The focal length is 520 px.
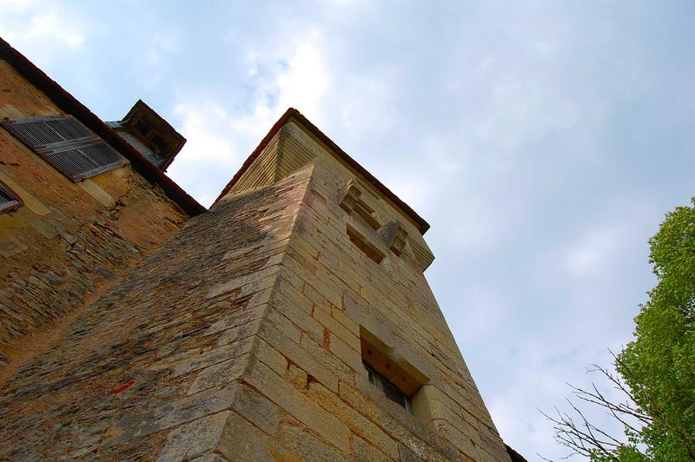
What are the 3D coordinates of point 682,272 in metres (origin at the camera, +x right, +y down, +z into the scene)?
(5.08, 0.63, 7.90)

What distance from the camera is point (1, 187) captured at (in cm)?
450

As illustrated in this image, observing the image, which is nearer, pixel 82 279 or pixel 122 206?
pixel 82 279

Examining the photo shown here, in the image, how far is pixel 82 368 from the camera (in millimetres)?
3082

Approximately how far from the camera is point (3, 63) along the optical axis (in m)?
6.48

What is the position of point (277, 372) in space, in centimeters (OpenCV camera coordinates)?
(-31, 63, 232)

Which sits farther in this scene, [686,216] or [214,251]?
[686,216]

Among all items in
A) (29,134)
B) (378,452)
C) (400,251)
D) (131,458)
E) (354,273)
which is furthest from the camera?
(400,251)

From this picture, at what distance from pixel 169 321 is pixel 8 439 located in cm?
99

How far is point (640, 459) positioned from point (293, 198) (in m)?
4.75

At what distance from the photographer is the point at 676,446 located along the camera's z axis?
5.71 m

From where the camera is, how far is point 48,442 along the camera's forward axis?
233 cm

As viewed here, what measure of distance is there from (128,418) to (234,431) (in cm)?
65

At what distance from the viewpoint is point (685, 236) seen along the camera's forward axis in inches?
343

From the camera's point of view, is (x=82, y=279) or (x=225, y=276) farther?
(x=82, y=279)

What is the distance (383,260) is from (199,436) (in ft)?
13.9

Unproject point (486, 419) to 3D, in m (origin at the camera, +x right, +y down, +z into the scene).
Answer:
(1.08, 1.46, 4.05)

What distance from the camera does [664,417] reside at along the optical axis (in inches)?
249

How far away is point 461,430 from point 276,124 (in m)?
7.03

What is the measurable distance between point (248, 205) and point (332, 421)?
419 centimetres

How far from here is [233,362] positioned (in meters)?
2.27

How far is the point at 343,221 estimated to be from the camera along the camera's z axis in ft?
18.5

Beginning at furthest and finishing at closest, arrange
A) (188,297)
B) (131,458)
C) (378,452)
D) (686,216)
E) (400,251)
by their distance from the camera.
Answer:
(686,216), (400,251), (188,297), (378,452), (131,458)
